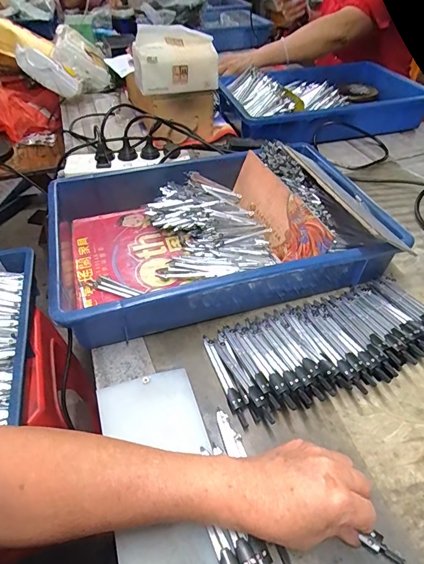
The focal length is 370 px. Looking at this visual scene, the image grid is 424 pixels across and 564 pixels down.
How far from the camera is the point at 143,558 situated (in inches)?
10.86

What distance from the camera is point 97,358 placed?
1.349 feet

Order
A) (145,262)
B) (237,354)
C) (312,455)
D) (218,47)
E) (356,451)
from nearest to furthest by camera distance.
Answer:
(312,455), (356,451), (237,354), (145,262), (218,47)

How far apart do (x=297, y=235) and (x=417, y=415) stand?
24.6cm

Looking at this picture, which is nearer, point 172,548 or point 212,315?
point 172,548

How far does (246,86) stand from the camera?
79.1 cm

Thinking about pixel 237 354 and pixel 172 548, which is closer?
pixel 172 548

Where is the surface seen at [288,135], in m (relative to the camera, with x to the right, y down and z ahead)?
(0.149, -0.287, 0.724)

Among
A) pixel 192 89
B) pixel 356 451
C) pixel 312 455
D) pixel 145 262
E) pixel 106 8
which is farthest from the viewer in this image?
pixel 106 8

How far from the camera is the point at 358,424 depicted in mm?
364

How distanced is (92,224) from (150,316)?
9.40 inches

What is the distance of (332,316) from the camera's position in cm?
43.8

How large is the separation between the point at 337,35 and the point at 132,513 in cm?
100.8

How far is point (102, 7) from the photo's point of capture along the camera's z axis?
1.292 m

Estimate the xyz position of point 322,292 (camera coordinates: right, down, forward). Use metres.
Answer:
(0.145, 0.014, 0.484)

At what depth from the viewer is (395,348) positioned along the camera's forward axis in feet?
1.275

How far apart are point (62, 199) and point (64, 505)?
0.442 metres

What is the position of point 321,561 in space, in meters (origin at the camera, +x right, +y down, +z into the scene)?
(0.085, 0.216, 0.285)

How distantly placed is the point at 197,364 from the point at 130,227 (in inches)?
10.39

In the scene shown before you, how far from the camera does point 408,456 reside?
342mm

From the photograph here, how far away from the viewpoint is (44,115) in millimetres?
974

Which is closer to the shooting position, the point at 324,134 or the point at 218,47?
the point at 324,134

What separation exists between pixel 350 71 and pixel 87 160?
0.664 meters
